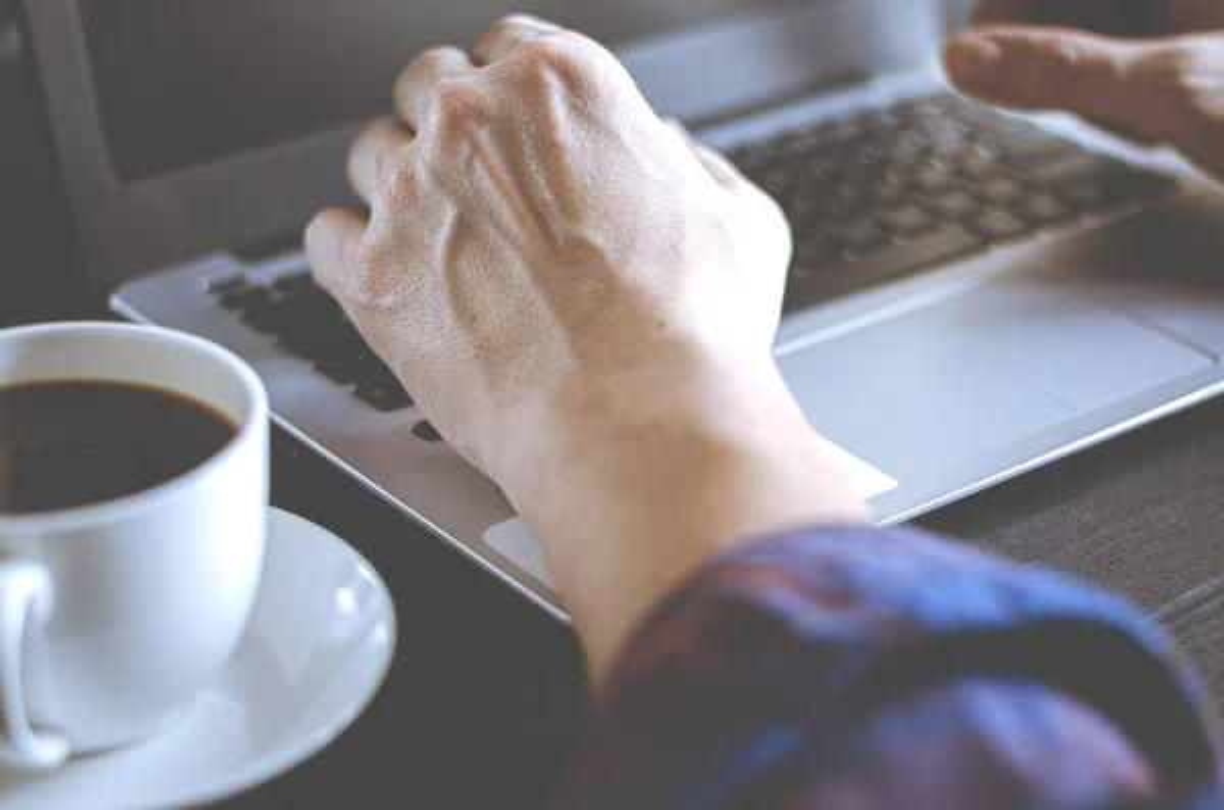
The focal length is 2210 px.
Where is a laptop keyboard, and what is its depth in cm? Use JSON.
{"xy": [827, 200], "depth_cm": 56.9}
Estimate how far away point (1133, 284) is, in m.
0.54
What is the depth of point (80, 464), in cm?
40.6
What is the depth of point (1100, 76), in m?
0.58
